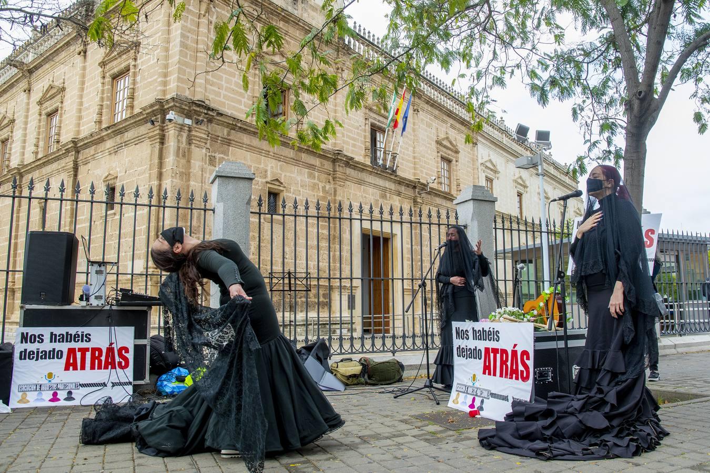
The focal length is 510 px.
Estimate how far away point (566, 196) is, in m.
4.625
